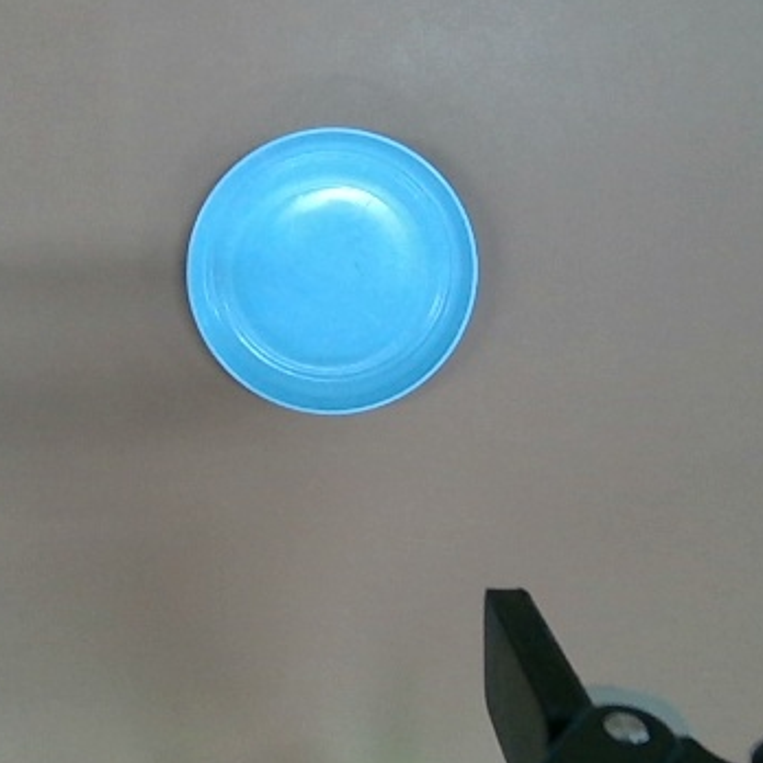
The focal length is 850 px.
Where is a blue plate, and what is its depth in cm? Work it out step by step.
Pixel: (332, 248)
Edge pixels: (187, 270), (476, 270)
Apparent span = 476 - 187 = 289 px
Real span ≈ 19.8 cm
Depth = focal length × real span / apparent span = 850 × 19.8 / 289 = 58.2 cm
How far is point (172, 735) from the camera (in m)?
0.68
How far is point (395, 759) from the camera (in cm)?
67.6
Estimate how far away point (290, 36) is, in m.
0.57
